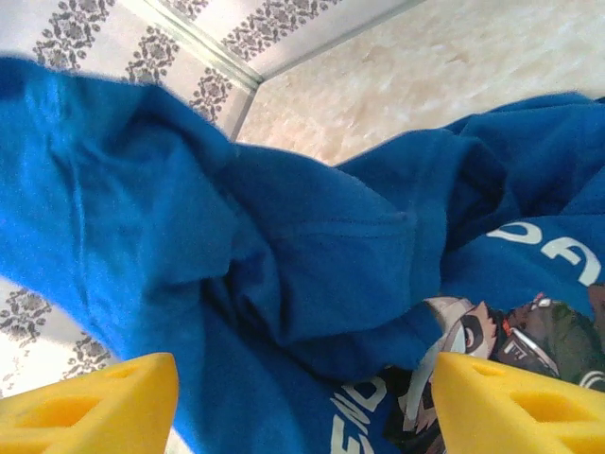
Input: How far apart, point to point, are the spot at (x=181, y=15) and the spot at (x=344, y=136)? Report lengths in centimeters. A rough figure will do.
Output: around 51 centimetres
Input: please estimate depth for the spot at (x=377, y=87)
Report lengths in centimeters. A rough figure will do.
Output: around 46 centimetres
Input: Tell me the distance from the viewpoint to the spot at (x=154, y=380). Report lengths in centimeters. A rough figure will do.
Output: around 8 centimetres
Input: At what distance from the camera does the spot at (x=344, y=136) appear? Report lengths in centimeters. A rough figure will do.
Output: around 48 centimetres
